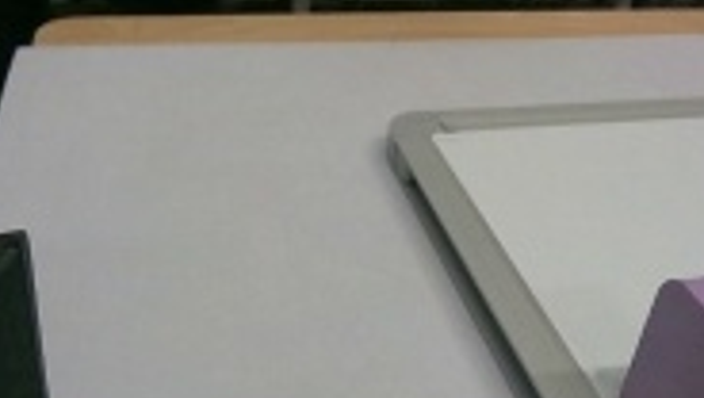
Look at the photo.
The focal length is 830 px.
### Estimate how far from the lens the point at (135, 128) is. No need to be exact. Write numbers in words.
three hundred sixty-five millimetres

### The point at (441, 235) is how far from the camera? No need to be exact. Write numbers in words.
three hundred four millimetres

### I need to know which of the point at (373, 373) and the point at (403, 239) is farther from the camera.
the point at (403, 239)

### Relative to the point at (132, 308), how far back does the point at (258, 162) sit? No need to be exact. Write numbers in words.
eighty millimetres

